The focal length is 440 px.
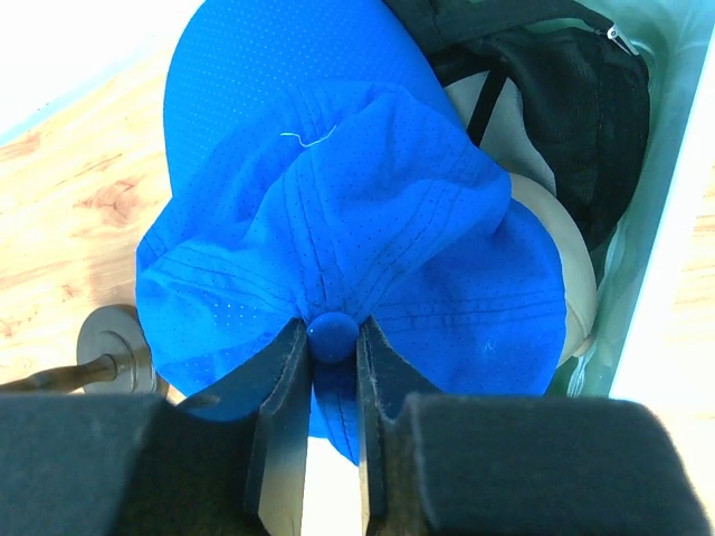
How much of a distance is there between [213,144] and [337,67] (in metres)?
0.07

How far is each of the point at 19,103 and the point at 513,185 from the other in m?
0.69

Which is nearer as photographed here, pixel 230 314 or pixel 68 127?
pixel 230 314

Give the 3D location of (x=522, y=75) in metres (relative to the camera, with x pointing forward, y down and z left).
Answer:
(0.235, -0.103, -0.092)

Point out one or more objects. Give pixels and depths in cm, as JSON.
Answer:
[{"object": "bright blue cap", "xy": [358, 201], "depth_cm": 15.1}, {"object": "tan cap", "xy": [581, 279], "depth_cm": 25.3}]

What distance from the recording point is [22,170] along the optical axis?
0.64 m

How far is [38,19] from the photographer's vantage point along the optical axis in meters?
0.46

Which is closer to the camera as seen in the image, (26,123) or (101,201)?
(101,201)

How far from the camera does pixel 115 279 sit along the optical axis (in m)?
0.56

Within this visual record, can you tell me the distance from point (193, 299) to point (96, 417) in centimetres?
13.5

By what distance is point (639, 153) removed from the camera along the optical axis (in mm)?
240

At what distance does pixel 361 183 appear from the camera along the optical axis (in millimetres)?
156

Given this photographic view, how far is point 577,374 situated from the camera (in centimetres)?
28.6

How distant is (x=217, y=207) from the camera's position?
7.11 inches

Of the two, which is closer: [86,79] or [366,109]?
[366,109]

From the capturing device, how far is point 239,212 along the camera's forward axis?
177mm

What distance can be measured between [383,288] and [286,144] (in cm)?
8.2

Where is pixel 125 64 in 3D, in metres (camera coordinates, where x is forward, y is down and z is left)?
(0.528, -0.247, 0.281)
